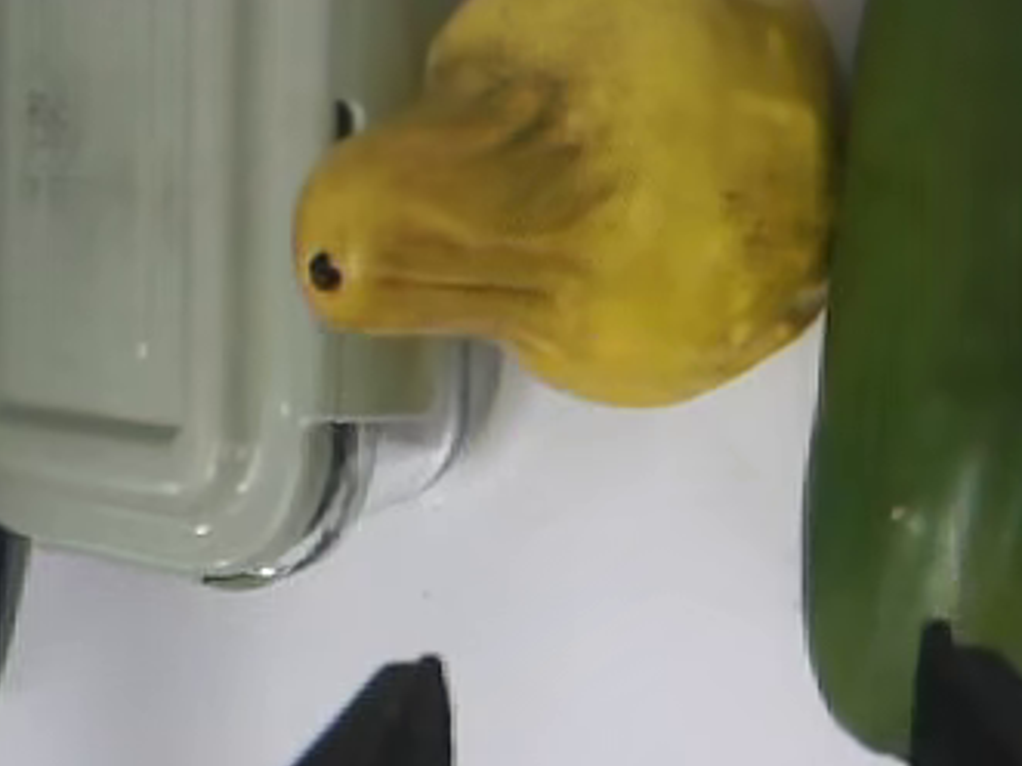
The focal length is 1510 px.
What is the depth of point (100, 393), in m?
0.27
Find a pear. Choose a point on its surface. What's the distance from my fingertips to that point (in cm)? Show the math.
Where the fingertips would meet: at (677, 743), depth ≈ 12.1 cm
Pear: at (597, 162), depth ≈ 20.3 cm
Forward = object depth − fingertip depth = 20.3 − 12.1 = 8.2 cm
Right of the fingertips ≈ -1.2 cm
Down from the fingertips ≈ -6.1 cm
Distance = √(forward² + right² + down²) = √(8.2² + (-1.2)² + (-6.1)²) = 10.3 cm
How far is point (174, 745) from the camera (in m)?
0.35
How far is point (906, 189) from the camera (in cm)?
20.2
